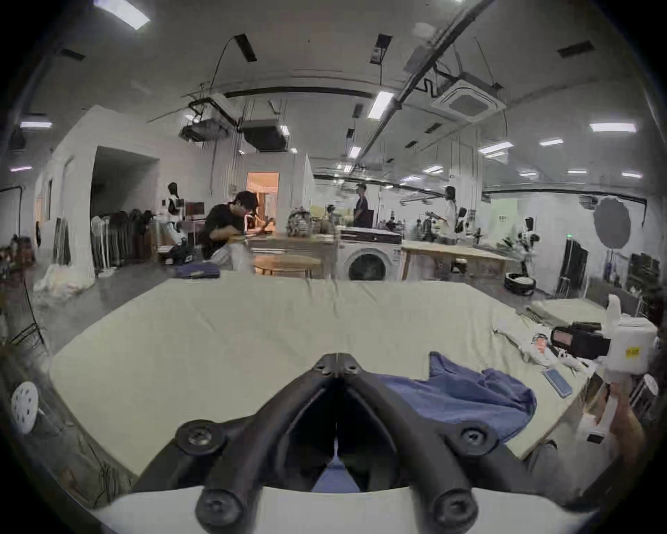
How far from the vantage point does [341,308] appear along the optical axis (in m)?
0.827

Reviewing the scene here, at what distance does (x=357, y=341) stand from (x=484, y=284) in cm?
417.5

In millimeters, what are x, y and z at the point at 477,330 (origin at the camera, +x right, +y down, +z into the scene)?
(597, 263, 657)

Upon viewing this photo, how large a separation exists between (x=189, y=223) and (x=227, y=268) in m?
4.274

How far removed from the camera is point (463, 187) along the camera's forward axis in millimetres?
5565

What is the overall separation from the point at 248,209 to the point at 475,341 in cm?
193.5

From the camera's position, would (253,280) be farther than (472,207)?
No

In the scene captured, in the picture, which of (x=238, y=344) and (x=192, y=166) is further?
(x=192, y=166)

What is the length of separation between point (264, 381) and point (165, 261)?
3832mm

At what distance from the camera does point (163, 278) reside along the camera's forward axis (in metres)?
2.322

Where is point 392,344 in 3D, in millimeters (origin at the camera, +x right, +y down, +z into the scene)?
(191, 250, 596)

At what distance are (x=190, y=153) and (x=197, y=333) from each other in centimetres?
622.3

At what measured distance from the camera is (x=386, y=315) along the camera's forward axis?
2.586 feet

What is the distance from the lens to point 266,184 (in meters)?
6.042

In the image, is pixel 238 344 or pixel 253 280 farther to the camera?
pixel 253 280

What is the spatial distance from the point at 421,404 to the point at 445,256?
5.779 feet

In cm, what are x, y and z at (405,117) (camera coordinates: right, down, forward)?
(272.5, -568.0, 577.6)

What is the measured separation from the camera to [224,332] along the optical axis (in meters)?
0.551

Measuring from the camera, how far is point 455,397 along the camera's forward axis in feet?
1.174

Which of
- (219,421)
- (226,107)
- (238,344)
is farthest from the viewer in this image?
(226,107)

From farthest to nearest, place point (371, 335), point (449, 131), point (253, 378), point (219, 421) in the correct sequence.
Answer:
point (449, 131) > point (371, 335) > point (253, 378) > point (219, 421)

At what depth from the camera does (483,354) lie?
0.509m

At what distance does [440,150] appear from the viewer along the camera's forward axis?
6.263 m
